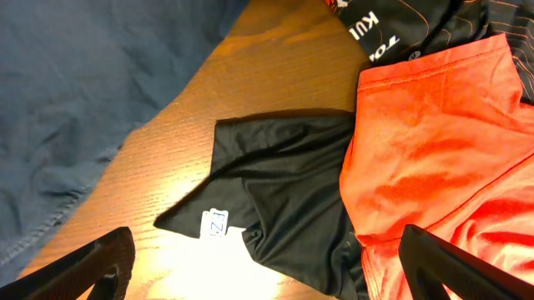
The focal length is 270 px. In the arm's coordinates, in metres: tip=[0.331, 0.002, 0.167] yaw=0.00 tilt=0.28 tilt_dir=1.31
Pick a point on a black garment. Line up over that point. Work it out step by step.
Black garment: at (284, 192)
Spot straight below the gripper: (251, 156)
Error right in the picture ≈ 0.034 m
Error up in the picture ≈ -0.037 m
Picture right, in the arm's axes = (cos(yaw), sin(yaw)) = (cos(0.00), sin(0.00)) = (1.000, 0.000)
Picture up, in the arm's axes = (-sin(yaw), cos(yaw)) = (0.000, 1.000)
Move = error right * picture right + error up * picture up = 0.034 * (1.000, 0.000) + (-0.037) * (0.000, 1.000) = (0.034, -0.037) m
Target = tip + move = (0.331, 0.002) + (0.034, -0.037) = (0.365, -0.035) m
Length of the move = sqrt(0.034^2 + (-0.037)^2) = 0.050 m
Lined up to begin with (within 0.02 m)? 0.050 >= 0.02, so no
